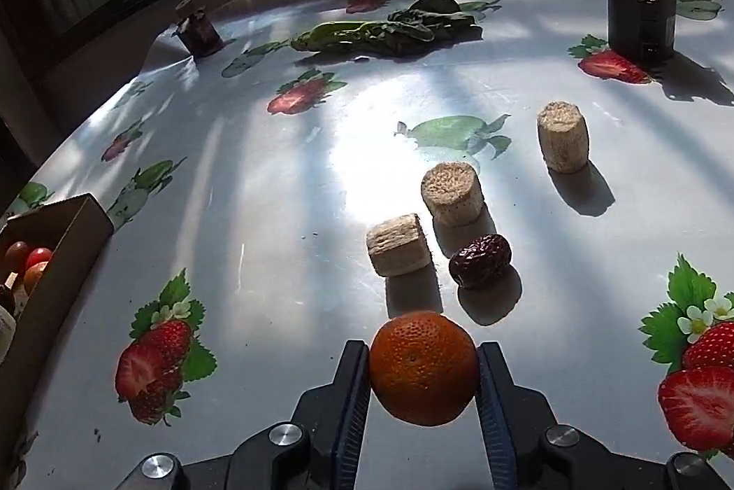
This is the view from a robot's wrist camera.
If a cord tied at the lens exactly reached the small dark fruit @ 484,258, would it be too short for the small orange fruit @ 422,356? no
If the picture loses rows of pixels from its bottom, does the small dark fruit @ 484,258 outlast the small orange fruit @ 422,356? yes
